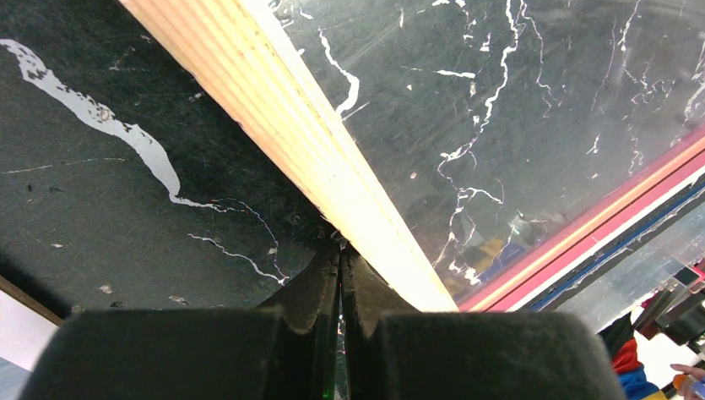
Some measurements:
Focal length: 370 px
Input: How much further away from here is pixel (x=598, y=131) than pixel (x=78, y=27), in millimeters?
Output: 124mm
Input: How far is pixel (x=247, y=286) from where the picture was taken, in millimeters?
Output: 140mm
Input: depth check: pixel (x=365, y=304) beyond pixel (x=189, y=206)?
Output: No
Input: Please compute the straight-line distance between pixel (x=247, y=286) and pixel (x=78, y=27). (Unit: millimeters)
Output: 99mm
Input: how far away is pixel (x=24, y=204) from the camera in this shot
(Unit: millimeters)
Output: 83mm
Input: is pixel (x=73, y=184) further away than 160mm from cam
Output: No
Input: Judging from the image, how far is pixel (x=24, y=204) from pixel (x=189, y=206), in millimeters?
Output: 37mm
